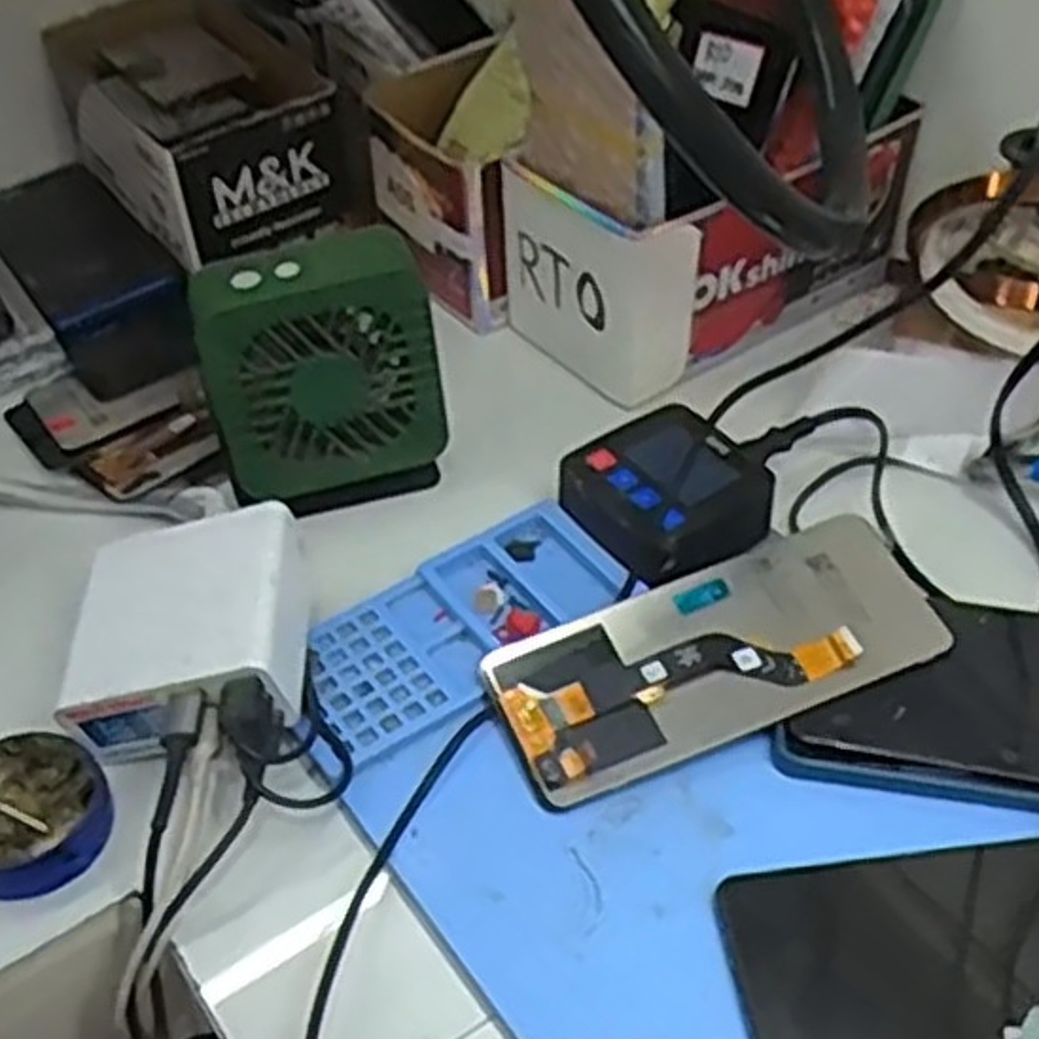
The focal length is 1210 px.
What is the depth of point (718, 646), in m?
0.452
